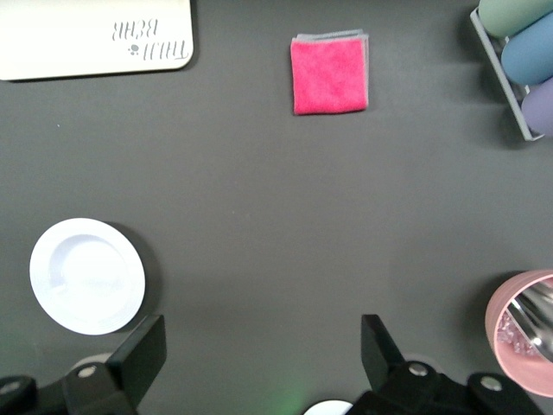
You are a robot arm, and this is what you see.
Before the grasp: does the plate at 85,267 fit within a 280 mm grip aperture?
Yes.
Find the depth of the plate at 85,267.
629 mm.
